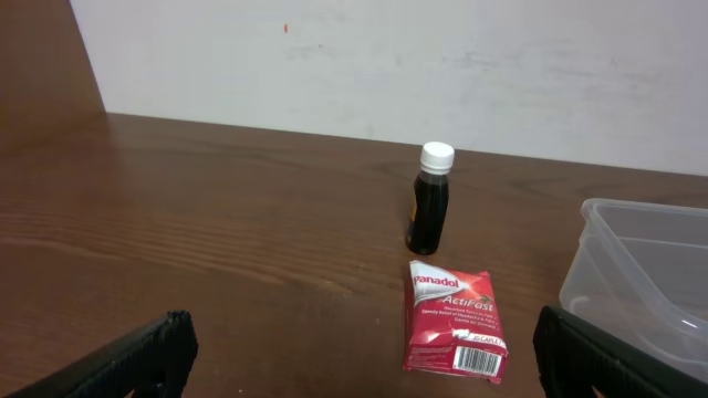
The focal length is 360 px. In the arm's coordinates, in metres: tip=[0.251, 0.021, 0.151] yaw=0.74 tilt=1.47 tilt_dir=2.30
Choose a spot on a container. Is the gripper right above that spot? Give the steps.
Container: at (635, 286)
Going straight down, the gripper lands: below the image
Gap right in the image ~ 0.182 m
Gap up in the image ~ 0.097 m
Image right, in the arm's axes = (cos(yaw), sin(yaw)) = (cos(0.74), sin(0.74)) = (0.738, 0.674)
Image up, in the arm's axes = (-sin(yaw), cos(yaw)) = (-0.674, 0.738)
Move = gap right * image right + gap up * image up = 0.182 * (0.738, 0.674) + 0.097 * (-0.674, 0.738) = (0.069, 0.194) m
Target = tip + move = (0.251, 0.021) + (0.069, 0.194) = (0.320, 0.215) m
Distance to move = sqrt(0.069**2 + 0.194**2) = 0.206 m
Lined up (within 0.02 m)? 0.206 >= 0.02, so no
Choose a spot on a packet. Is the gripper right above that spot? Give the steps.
Packet: at (456, 337)
Going straight down, the gripper lands: below the image
Gap right in the image ~ 0.080 m
Gap up in the image ~ 0.098 m
Image right, in the arm's axes = (cos(yaw), sin(yaw)) = (cos(0.74), sin(0.74)) = (0.738, 0.674)
Image up, in the arm's axes = (-sin(yaw), cos(yaw)) = (-0.674, 0.738)
Move = gap right * image right + gap up * image up = 0.080 * (0.738, 0.674) + 0.098 * (-0.674, 0.738) = (-0.007, 0.126) m
Target = tip + move = (0.251, 0.021) + (-0.007, 0.126) = (0.244, 0.147) m
Distance to move = sqrt((-0.007)**2 + 0.126**2) = 0.126 m
Lined up (within 0.02 m)? 0.126 >= 0.02, so no
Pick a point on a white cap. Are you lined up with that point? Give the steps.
White cap: at (438, 153)
Going straight down, the gripper lands: below the image
Gap right in the image ~ 0.077 m
Gap up in the image ~ 0.230 m
Image right, in the arm's axes = (cos(yaw), sin(yaw)) = (cos(0.74), sin(0.74)) = (0.738, 0.674)
Image up, in the arm's axes = (-sin(yaw), cos(yaw)) = (-0.674, 0.738)
Move = gap right * image right + gap up * image up = 0.077 * (0.738, 0.674) + 0.230 * (-0.674, 0.738) = (-0.098, 0.222) m
Target = tip + move = (0.251, 0.021) + (-0.098, 0.222) = (0.153, 0.243) m
Distance to move = sqrt((-0.098)**2 + 0.222**2) = 0.243 m
Lined up (within 0.02 m)? 0.243 >= 0.02, so no
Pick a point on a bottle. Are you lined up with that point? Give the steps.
Bottle: at (424, 231)
Going straight down, the gripper lands: below the image
Gap right in the image ~ 0.078 m
Gap up in the image ~ 0.223 m
Image right, in the arm's axes = (cos(yaw), sin(yaw)) = (cos(0.74), sin(0.74)) = (0.738, 0.674)
Image up, in the arm's axes = (-sin(yaw), cos(yaw)) = (-0.674, 0.738)
Move = gap right * image right + gap up * image up = 0.078 * (0.738, 0.674) + 0.223 * (-0.674, 0.738) = (-0.093, 0.217) m
Target = tip + move = (0.251, 0.021) + (-0.093, 0.217) = (0.158, 0.238) m
Distance to move = sqrt((-0.093)**2 + 0.217**2) = 0.236 m
Lined up (within 0.02 m)? 0.236 >= 0.02, so no
